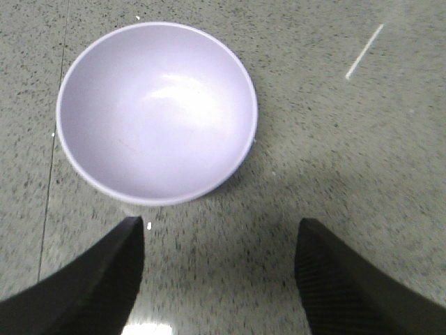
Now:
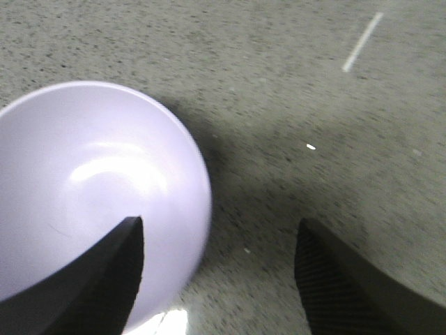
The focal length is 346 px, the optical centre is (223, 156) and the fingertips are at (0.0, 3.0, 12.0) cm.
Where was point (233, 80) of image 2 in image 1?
[268, 47]
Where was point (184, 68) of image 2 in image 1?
[229, 34]
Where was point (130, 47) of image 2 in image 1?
[187, 15]
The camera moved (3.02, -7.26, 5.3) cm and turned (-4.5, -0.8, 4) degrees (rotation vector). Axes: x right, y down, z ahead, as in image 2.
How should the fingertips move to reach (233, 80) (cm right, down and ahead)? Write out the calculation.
Match in image 1: (268, 47)
Lens distortion: small
With the camera's turn undone = (268, 47) rotated by (4.5, 0.8, -4) degrees = (265, 13)
Disparity in y = 13 − 80 = -67 px
Pixels from centre = 13 − 156 = -143 px
Depth = (focal length × move down − pixels from centre × move ahead) ÷ disparity = (346 × (-7.26) − (-143) × 5.3) ÷ (-67) = (-2511.96 − (-757.9)) ÷ (-67) = -1754.06 ÷ (-67) = 26.2 cm
Right of the camera = (x − centre x) × depth ÷ focal length = (233 − 223) × 26.2 ÷ 346 = 0.8 cm
Down from the camera = (y − centre y) × depth ÷ focal length = (80 − 156) × 26.2 ÷ 346 = -5.8 cm
From the fingertips = (right, down, depth) − fingertips = (0.8, -5.8, 26.2) − (0.0, 3.0, 12.0) = (0.8, -8.8, 14.2) cm
Between the fingers? no
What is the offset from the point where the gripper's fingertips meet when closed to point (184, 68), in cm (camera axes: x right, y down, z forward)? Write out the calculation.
Match in image 1: (229, 34)
Lens distortion: small
With the camera's turn undone = (229, 34) rotated by (4.5, 0.8, -4) degrees = (224, 2)
Disparity in y = 2 − 68 = -66 px
Pixels from centre = 2 − 156 = -154 px
Depth = (focal length × move down − pixels from centre × move ahead) ÷ disparity = (346 × (-7.26) − (-154) × 5.3) ÷ (-66) = (-2511.96 − (-816.2)) ÷ (-66) = -1695.76 ÷ (-66) = 25.7 cm
Right of the camera = (x − centre x) × depth ÷ focal length = (184 − 223) × 25.7 ÷ 346 = -2.9 cm
Down from the camera = (y − centre y) × depth ÷ focal length = (68 − 156) × 25.7 ÷ 346 = -6.5 cm
From the fingertips = (right, down, depth) − fingertips = (-2.9, -6.5, 25.7) − (0.0, 3.0, 12.0) = (-2.9, -9.5, 13.7) cm
Between the fingers? no
